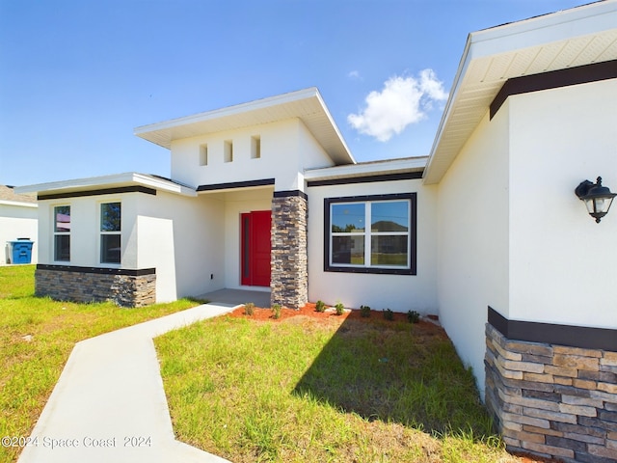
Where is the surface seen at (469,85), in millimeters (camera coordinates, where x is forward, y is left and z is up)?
(2363, -1589, 1446)

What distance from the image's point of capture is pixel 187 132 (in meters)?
7.18

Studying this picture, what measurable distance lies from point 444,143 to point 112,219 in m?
8.34

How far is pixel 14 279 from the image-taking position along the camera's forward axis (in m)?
9.91

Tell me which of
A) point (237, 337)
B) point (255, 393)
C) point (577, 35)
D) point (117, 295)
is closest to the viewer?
point (577, 35)

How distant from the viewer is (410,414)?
2461 mm

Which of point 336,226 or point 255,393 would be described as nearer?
point 255,393

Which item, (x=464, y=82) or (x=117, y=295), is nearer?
(x=464, y=82)

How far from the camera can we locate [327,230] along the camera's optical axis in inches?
262

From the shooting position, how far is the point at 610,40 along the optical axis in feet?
5.90

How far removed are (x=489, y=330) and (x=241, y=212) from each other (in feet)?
25.2

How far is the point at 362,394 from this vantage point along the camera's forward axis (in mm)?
2791

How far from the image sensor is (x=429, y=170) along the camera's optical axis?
493 cm

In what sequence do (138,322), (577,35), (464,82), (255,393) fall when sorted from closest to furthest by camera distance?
(577,35), (464,82), (255,393), (138,322)

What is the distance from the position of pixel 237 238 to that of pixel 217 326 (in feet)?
13.6

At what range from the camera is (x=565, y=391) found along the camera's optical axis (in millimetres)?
1975

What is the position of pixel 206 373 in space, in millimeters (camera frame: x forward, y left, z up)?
(3205, 1365, -1909)

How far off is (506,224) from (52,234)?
11.3m

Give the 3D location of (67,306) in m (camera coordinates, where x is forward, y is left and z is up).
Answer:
(6.41, 6.48, -2.00)

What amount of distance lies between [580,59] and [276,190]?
18.0ft

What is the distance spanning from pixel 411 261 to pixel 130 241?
7.22 m

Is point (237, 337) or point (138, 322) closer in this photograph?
point (237, 337)

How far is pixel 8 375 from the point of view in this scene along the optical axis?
3.16m
